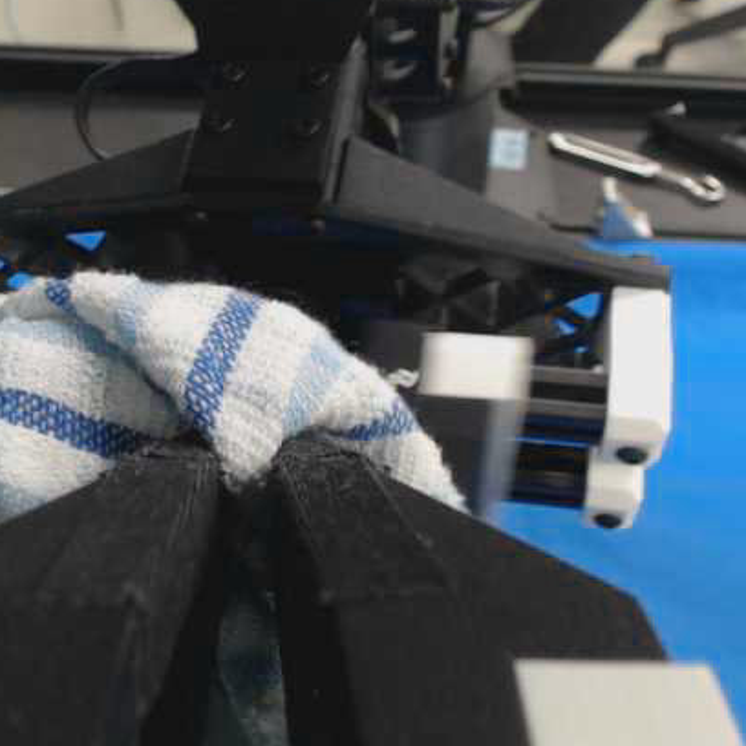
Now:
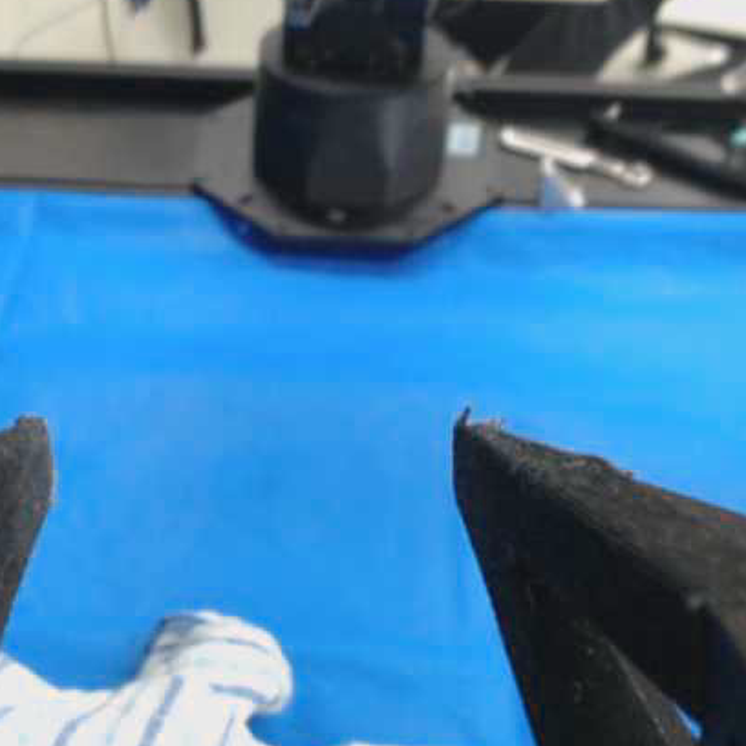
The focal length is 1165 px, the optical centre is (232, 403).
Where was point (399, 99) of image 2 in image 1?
[441, 119]
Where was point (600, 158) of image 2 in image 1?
[665, 167]
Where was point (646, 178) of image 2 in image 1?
[720, 192]
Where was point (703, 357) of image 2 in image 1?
out of view
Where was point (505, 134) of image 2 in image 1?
[555, 136]
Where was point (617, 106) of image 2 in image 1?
[681, 102]
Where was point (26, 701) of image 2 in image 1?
out of view
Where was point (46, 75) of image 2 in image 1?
[24, 64]
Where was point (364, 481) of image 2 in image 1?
hidden
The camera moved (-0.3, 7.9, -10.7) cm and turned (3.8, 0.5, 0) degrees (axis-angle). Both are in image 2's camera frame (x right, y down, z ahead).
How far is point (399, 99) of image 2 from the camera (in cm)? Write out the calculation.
Same point in image 1: (441, 119)
Lens distortion: small
Without the rotation = (441, 119) rotated by (-3.8, -0.5, 0) degrees = (428, 200)
Disparity in y = 200 - 99 = 101 px
Pixels from centre = 200 - 403 = -203 px
Depth = (focal length * move down - pixels from centre * move ahead) / disparity = (1165 * 7.9 - (-203) * (-10.7)) / 101 = (9203.5 - 2172.1) / 101 = 7031.4 / 101 = 69.6 cm
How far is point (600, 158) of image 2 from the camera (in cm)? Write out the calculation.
Same point in image 1: (665, 167)
Lens distortion: small
Without the rotation = (665, 167) rotated by (-3.8, -0.5, 0) degrees = (649, 247)
Disparity in y = 247 - 158 = 89 px
Pixels from centre = 247 - 403 = -156 px
Depth = (focal length * move down - pixels from centre * move ahead) / disparity = (1165 * 7.9 - (-156) * (-10.7)) / 89 = (9203.5 - 1669.2) / 89 = 7534.3 / 89 = 84.7 cm
